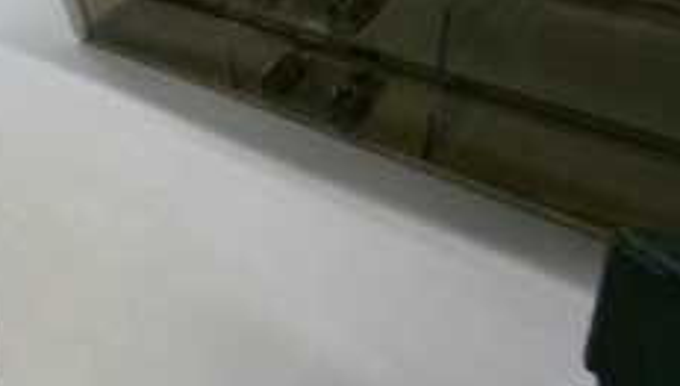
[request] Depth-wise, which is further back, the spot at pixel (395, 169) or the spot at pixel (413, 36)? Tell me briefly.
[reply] The spot at pixel (395, 169), I'd say.
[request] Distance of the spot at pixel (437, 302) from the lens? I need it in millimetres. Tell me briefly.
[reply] It's about 172 millimeters away.
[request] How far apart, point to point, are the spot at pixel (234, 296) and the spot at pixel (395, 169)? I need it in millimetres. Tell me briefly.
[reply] ~65 millimeters
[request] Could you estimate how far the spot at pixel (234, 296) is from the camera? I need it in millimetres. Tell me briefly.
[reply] 173 millimeters or so.
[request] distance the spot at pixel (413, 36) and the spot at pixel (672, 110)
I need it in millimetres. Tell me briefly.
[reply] Around 60 millimeters, point to point.
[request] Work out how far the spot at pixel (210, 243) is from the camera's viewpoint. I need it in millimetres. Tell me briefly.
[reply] Close to 185 millimeters.
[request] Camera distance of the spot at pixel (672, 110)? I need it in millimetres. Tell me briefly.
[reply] Close to 152 millimeters.
